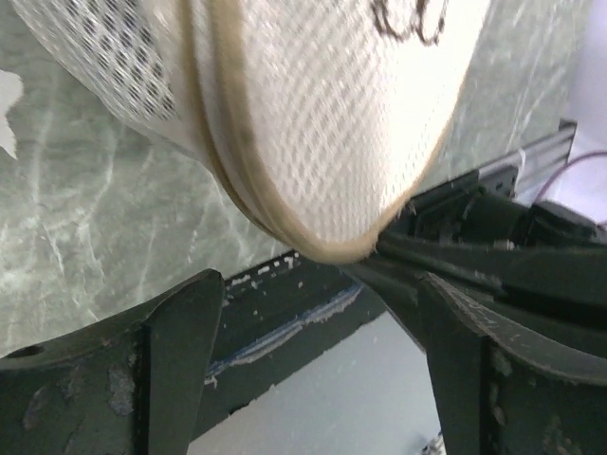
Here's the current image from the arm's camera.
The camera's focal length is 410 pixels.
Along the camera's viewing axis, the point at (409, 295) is 160 millimeters out.
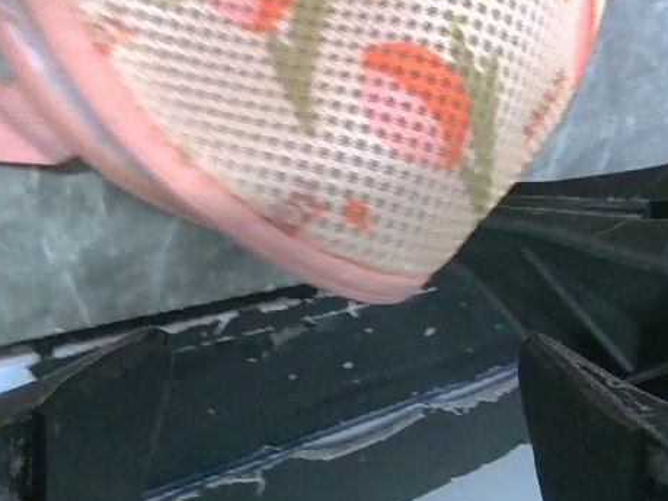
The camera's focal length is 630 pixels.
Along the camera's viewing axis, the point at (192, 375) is 210 millimeters out.
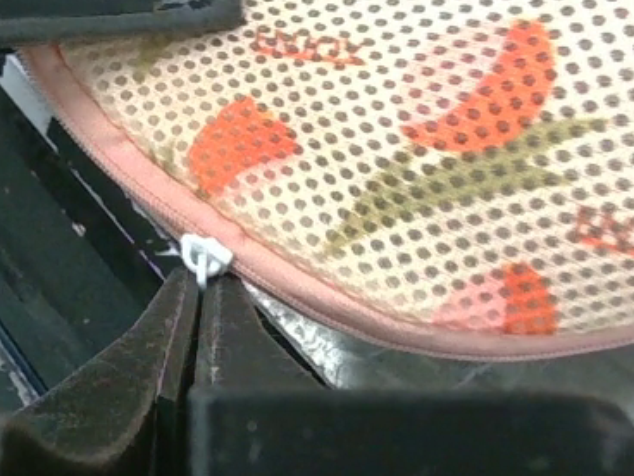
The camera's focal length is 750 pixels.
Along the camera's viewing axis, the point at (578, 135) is 126 millimeters out.
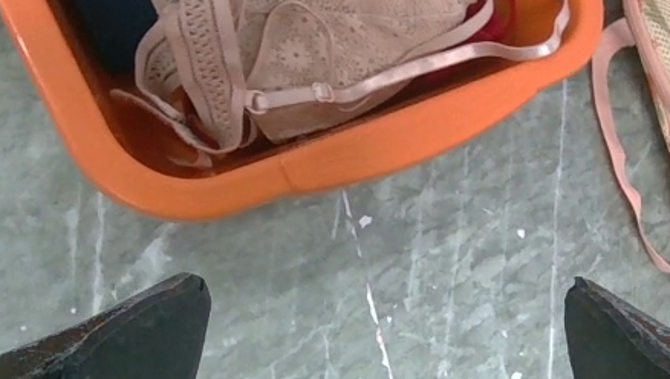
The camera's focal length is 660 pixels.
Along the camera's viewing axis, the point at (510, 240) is 430 millimeters out.
